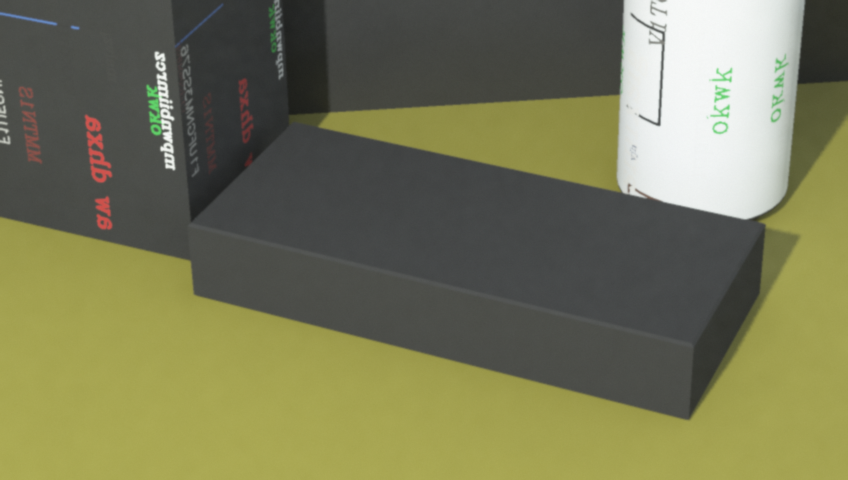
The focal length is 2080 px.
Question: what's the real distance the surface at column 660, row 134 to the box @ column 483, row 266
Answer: approximately 8.0 centimetres

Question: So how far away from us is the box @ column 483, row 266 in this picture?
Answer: approximately 57.7 centimetres

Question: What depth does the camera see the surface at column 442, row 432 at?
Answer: approximately 55.6 centimetres

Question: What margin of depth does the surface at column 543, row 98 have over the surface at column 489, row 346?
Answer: approximately 13.5 centimetres

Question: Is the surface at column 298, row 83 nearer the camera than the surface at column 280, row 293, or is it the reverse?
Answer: the surface at column 280, row 293

